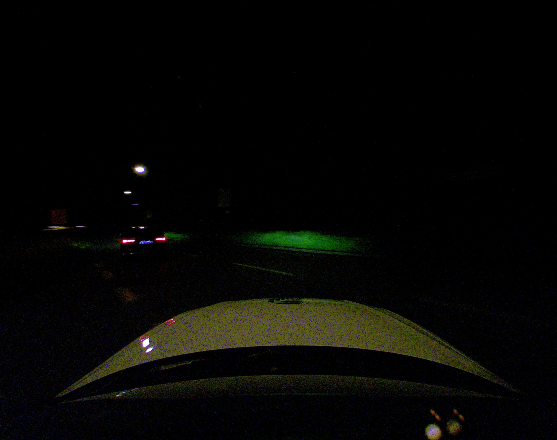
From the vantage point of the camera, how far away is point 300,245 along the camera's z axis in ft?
35.2

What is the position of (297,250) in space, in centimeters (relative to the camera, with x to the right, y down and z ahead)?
(76, 157, 1057)

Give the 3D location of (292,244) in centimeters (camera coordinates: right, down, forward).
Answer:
(55, 136, 1105)

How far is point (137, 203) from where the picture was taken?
5992 cm

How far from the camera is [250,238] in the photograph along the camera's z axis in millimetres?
13858

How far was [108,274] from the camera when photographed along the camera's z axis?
6.93m

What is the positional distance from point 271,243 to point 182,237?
45.6 feet

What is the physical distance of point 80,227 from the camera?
74.0 m

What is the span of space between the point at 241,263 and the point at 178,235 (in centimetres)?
1930

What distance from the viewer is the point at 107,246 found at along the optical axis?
1760cm

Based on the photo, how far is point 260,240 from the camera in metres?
12.9

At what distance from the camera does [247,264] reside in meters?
7.71

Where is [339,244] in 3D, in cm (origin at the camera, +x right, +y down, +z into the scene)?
(253, 114, 919)

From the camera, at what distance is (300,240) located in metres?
10.6
